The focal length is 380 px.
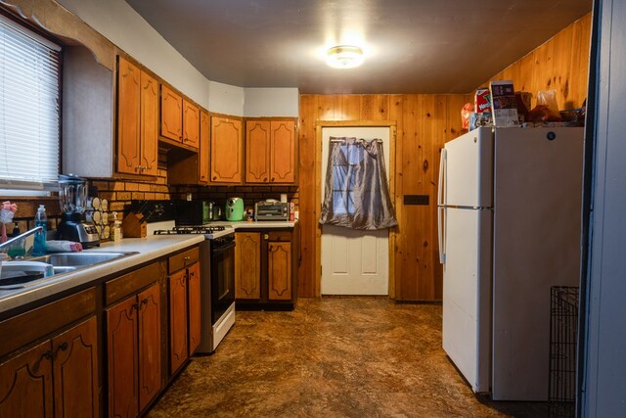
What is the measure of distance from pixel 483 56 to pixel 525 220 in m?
1.74

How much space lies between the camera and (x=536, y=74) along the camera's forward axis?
9.98 ft

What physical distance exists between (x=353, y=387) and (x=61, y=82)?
2.54 meters

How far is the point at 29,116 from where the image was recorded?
79.5 inches

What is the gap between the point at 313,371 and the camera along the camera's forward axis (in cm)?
260

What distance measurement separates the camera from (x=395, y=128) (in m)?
4.42

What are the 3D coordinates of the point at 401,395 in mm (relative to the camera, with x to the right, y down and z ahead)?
(535, 1129, 2285)

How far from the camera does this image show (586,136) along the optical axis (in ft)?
3.10

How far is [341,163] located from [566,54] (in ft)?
7.78

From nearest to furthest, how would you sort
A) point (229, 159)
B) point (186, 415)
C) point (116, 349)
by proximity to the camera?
point (116, 349) < point (186, 415) < point (229, 159)

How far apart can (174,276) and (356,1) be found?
2.01 meters

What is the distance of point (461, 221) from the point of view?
2473 mm

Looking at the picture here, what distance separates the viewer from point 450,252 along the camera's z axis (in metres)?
2.68

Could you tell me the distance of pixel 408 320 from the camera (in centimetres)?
371

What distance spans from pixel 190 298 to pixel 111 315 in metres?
0.95

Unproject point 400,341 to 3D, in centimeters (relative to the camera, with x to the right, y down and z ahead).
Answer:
(73, 110, 316)

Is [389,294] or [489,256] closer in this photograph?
[489,256]

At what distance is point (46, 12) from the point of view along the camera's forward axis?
5.44 ft

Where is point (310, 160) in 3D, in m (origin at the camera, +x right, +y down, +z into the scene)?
(-0.03, -0.58, 4.49)

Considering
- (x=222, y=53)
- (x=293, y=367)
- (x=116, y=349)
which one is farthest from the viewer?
(x=222, y=53)

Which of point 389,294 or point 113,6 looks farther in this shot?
point 389,294

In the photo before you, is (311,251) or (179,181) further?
(311,251)

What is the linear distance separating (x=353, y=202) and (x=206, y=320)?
88.8 inches
